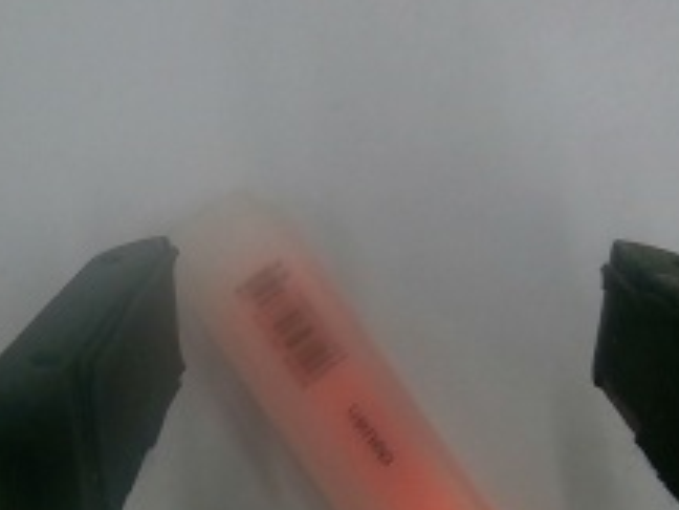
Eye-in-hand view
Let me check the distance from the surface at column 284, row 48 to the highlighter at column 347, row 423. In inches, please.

3.4 inches

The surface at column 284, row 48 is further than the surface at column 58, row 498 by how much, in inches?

3.5 inches

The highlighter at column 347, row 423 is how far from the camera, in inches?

5.1 inches

